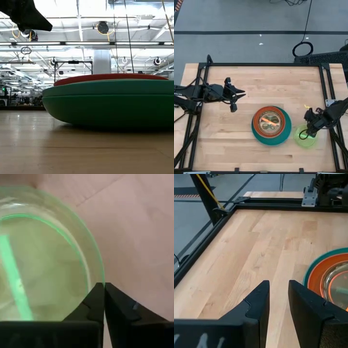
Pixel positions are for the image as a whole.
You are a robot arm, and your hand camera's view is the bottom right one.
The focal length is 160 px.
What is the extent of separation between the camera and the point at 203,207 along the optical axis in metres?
3.124

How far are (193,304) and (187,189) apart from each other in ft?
14.494

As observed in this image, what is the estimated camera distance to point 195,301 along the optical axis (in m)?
0.395

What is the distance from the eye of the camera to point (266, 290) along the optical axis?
0.288 ft

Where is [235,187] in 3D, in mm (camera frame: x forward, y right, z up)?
(3673, -603, 1712)

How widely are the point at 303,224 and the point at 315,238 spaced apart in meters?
0.089

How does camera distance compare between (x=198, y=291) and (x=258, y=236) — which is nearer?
(x=198, y=291)

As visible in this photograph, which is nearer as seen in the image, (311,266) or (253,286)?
(311,266)

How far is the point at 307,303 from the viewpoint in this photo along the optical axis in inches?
2.78

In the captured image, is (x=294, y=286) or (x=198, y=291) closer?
(x=294, y=286)

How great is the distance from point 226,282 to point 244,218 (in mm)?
328

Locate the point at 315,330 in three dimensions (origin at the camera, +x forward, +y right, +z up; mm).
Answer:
(62, 22, -28)

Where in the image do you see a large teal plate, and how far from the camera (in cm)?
(313, 266), 36.1 cm

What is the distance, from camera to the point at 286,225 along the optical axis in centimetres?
57.3

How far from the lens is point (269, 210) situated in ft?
2.203

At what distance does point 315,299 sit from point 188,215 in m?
3.323

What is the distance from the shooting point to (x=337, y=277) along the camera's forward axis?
333 millimetres

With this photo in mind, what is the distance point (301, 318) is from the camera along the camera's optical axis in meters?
0.078
